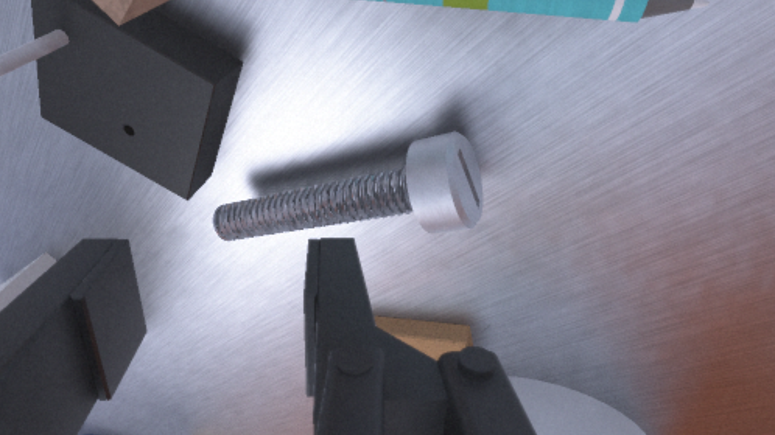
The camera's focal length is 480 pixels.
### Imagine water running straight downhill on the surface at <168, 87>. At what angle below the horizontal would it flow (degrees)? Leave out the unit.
0

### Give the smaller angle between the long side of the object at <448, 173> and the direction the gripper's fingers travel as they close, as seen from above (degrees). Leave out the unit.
28

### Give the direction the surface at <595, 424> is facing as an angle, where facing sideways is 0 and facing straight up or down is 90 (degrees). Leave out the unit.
4

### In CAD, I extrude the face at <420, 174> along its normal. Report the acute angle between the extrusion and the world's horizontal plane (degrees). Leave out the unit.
43

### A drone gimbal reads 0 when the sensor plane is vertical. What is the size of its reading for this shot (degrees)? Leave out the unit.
47

